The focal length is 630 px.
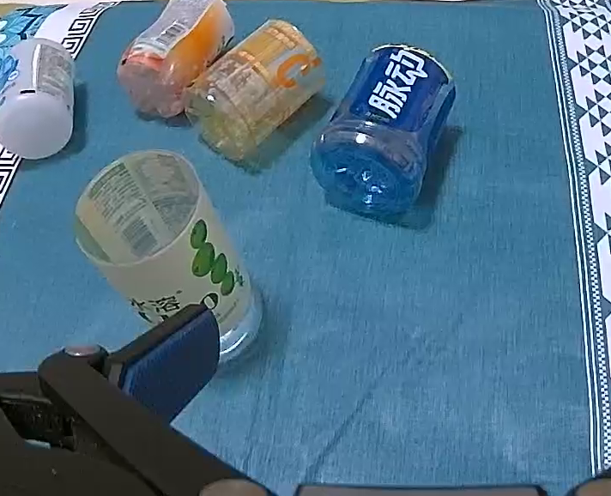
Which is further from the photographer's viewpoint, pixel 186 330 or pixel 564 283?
pixel 564 283

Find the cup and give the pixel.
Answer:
(166,238)

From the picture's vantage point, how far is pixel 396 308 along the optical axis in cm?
34.0

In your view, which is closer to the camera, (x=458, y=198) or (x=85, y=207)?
(x=85, y=207)

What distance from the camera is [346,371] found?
32.5 centimetres

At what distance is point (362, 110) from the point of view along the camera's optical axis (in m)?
0.337

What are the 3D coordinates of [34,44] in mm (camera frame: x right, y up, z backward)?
(-205, 141, -427)

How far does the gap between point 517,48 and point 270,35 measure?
0.183 metres

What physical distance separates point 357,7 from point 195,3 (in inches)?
5.34

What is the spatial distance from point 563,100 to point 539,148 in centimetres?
4.7

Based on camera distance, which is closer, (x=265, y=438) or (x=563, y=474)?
(x=563, y=474)

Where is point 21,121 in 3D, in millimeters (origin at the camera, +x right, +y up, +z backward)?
(-200, 80, -408)

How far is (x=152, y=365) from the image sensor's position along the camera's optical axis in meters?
0.111

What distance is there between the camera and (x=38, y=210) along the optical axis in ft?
1.368

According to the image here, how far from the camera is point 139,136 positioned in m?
0.438

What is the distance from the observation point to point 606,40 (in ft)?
1.388

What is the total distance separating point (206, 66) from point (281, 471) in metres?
0.273

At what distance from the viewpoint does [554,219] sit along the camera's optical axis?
13.83 inches
